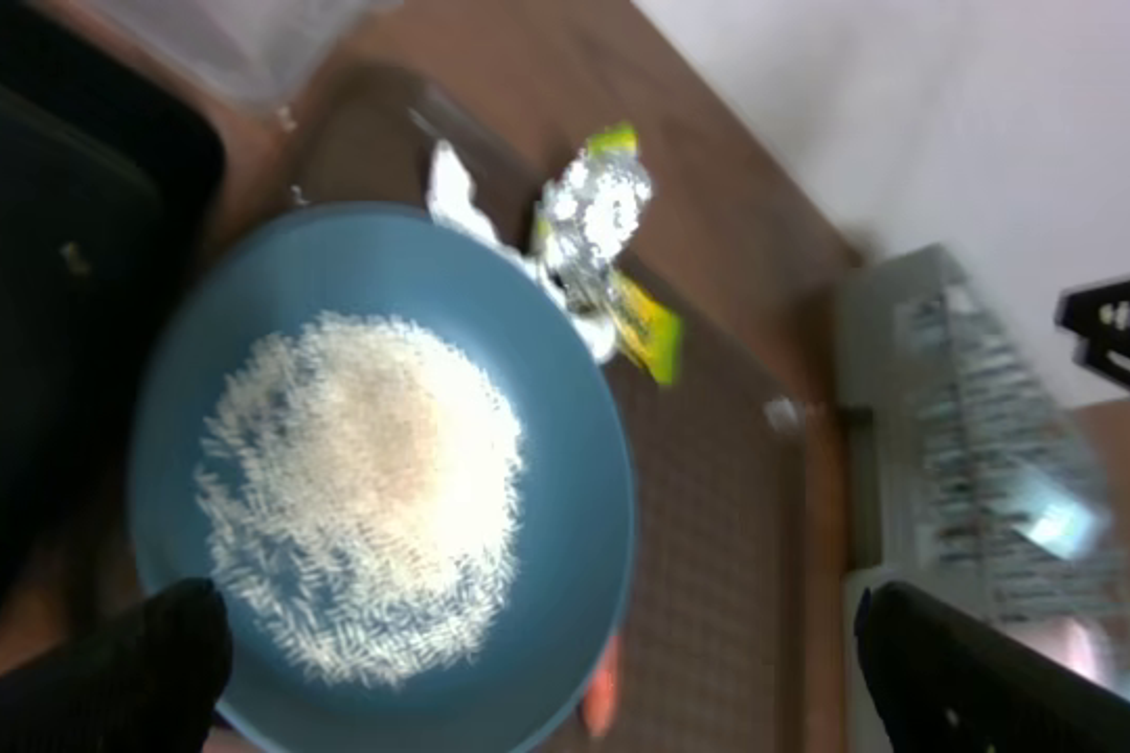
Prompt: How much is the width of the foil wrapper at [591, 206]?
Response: 5.6 cm.

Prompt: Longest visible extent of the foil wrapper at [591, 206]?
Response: 9.6 cm.

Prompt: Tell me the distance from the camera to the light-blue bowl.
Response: 27.2 cm.

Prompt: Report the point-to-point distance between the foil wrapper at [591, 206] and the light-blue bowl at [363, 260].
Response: 14.3 cm.

